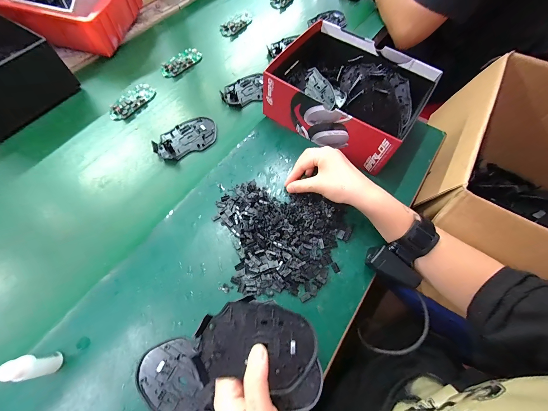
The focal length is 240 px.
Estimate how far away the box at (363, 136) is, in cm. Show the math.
Edge pixels: (268, 64), (404, 138)
Physical size ≈ 27.7 cm
Apparent size = √((404 − 268)² + (138 − 64)²) = 155 px
Depth = focal length × physical size ÷ apparent size = 240 × 27.7 ÷ 155 = 42.9 cm
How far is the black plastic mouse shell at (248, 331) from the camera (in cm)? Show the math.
Edge pixels: (198, 345), (317, 345)
Physical size ≈ 11.5 cm
Apparent size = 317 − 198 = 119 px
Depth = focal length × physical size ÷ apparent size = 240 × 11.5 ÷ 119 = 23.2 cm
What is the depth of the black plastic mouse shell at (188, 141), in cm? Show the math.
Edge pixels: (153, 151), (216, 126)
Physical size ≈ 12.3 cm
Apparent size = √((216 − 153)² + (151 − 126)²) = 68 px
Depth = focal length × physical size ÷ apparent size = 240 × 12.3 ÷ 68 = 43.4 cm
